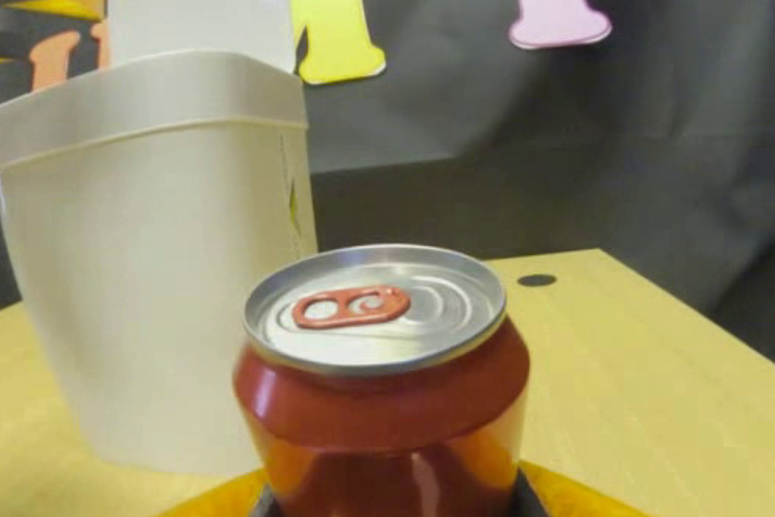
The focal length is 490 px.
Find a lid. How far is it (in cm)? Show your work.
Position in the image: (369, 310)
Endpoints: (245, 309), (504, 309)
Size in the image = 504 − 245 = 259 px
Physical size ≈ 5.1 cm
Depth = focal length × physical size ÷ size in the image = 490 × 5.1 ÷ 259 = 9.6 cm
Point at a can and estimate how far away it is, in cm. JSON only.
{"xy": [382, 369], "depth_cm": 7.8}
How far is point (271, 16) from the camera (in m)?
0.385
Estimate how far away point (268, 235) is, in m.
0.289
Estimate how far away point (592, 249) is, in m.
0.756
